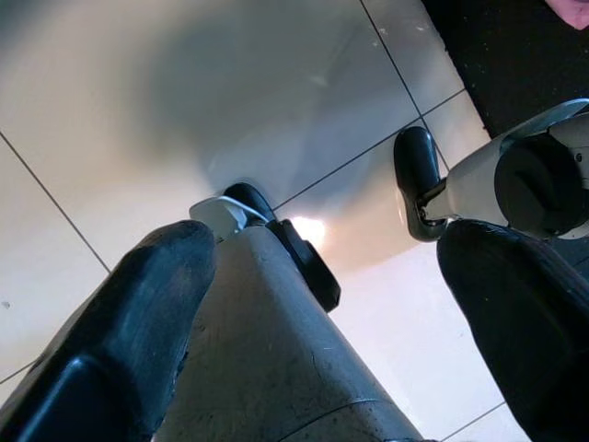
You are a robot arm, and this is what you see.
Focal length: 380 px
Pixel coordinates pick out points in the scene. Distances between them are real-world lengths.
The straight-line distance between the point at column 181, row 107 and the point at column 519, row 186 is 47.2 centimeters.
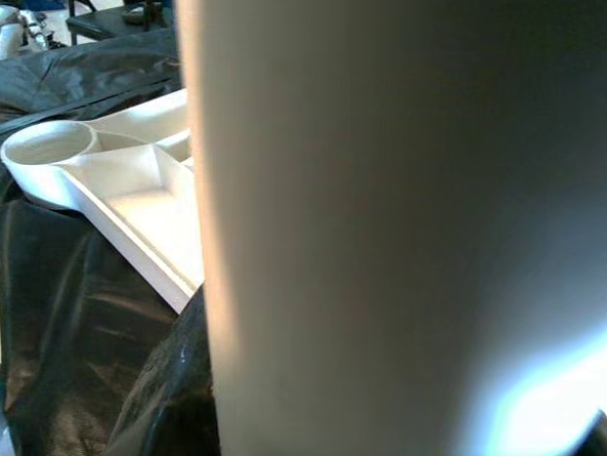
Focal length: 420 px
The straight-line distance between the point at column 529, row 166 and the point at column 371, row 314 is 2.7 centimeters.
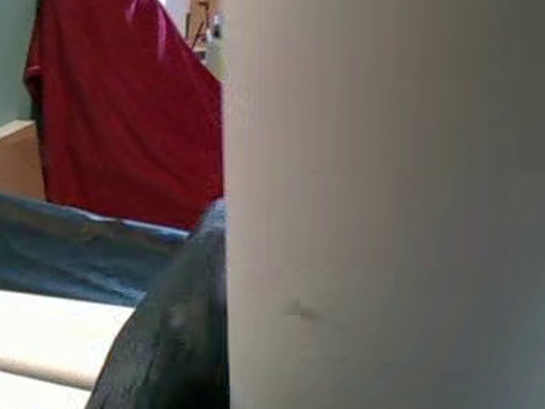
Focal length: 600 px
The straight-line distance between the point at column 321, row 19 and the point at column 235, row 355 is 3.4 centimeters.
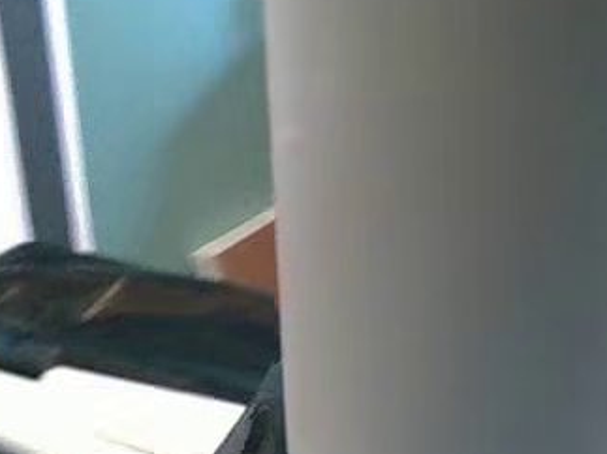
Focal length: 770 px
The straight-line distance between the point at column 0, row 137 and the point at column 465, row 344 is 90.3 centimeters.
